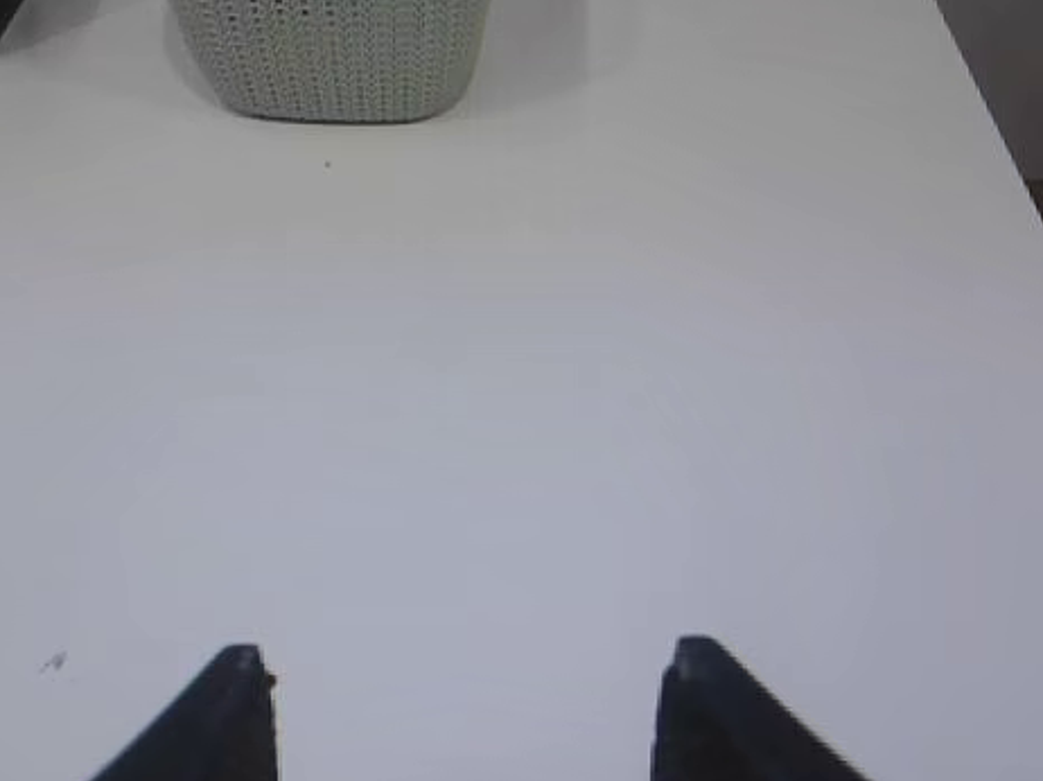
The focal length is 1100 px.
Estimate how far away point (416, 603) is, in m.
0.371
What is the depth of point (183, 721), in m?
0.097
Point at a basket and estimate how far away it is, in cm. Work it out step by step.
Pixel: (380, 48)
Endpoints: (183, 31), (481, 31)
Apparent span = 481 − 183 = 298 px
True span ≈ 13.4 cm
Distance = focal length × true span ÷ apparent span = 1100 × 13.4 ÷ 298 = 49.5 cm
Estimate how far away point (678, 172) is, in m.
0.511
